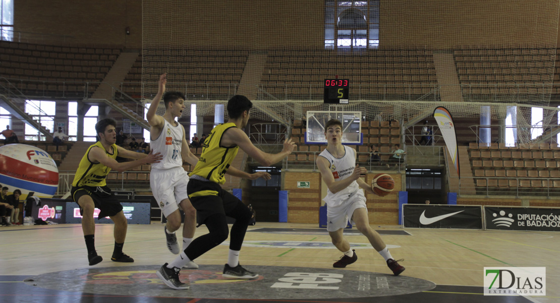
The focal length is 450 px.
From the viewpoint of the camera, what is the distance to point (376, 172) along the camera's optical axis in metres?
21.3

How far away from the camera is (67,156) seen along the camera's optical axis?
23703 mm

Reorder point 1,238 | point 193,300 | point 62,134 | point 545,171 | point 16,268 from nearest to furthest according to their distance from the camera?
point 193,300
point 16,268
point 1,238
point 545,171
point 62,134

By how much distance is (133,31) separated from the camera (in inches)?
1243

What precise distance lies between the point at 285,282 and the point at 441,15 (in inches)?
1103

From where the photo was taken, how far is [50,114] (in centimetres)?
2848

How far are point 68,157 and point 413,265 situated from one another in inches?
876

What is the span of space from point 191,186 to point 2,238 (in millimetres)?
7051

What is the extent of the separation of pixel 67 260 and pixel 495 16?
29.1 meters

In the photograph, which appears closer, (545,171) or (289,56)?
(545,171)

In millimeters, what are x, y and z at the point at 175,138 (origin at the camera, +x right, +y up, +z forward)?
(-1270, 156, 5402)

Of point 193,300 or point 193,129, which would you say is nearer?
point 193,300

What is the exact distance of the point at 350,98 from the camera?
24.9 m

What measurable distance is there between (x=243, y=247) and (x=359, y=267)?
2.81 metres

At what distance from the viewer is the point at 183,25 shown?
94.1ft

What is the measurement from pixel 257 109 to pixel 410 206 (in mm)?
9724

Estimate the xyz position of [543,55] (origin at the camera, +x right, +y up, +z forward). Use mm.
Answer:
(15635, 5671, 26422)

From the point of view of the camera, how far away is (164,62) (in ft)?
89.5

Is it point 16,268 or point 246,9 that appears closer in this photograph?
point 16,268

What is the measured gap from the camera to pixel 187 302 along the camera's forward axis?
126 inches

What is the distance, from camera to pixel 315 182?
21.6 m

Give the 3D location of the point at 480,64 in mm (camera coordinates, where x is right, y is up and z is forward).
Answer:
(11949, 5168, 26609)

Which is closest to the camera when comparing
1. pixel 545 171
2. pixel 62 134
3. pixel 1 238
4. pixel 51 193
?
pixel 1 238
